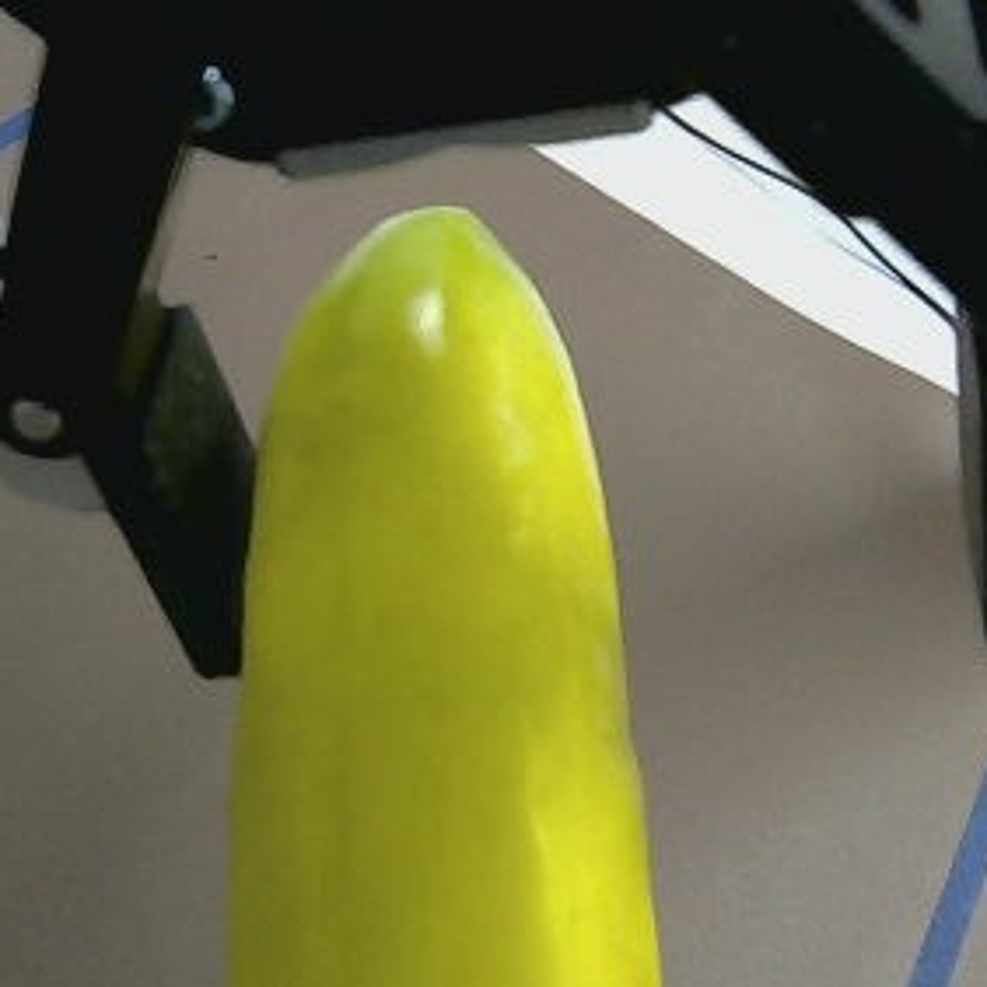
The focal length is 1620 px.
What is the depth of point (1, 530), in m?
0.47
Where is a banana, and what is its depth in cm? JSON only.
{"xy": [442, 894], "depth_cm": 13.6}
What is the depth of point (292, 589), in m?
0.16
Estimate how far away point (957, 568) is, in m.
0.56
